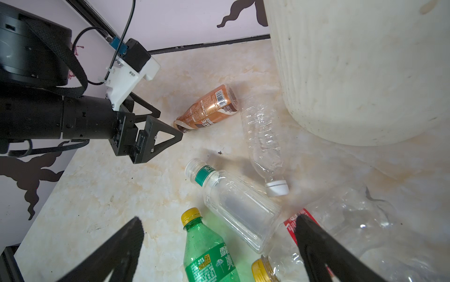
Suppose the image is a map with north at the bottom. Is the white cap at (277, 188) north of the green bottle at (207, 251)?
No.

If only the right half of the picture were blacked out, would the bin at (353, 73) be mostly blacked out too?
Yes.

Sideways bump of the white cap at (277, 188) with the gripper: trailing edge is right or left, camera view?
Left.

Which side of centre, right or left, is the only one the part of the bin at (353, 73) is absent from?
Left.

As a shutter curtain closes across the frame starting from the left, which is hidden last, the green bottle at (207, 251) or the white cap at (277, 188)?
The white cap.

